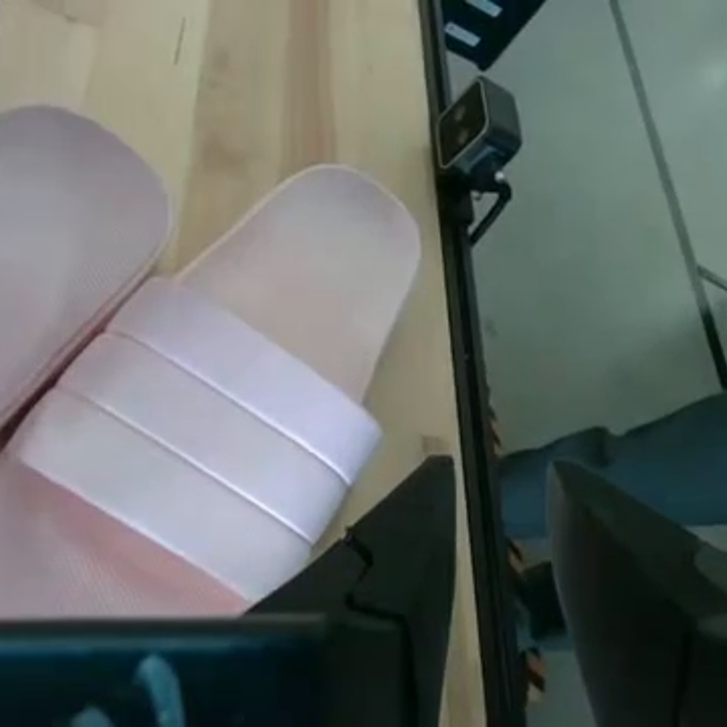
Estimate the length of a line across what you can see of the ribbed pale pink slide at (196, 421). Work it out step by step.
Real span ≈ 9.9 cm
Edges: (100, 336), (320, 532)
Apparent span = √((320 − 100)² + (532 − 336)²) = 295 px
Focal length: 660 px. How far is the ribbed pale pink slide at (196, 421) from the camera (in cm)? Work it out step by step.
Depth = focal length × real span ÷ apparent span = 660 × 9.9 ÷ 295 = 22.1 cm
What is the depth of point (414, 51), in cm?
46.2
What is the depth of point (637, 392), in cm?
166.8
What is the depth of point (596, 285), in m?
1.75
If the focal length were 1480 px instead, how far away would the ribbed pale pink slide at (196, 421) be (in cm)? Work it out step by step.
Depth = focal length × real span ÷ apparent span = 1480 × 9.9 ÷ 295 = 49.7 cm
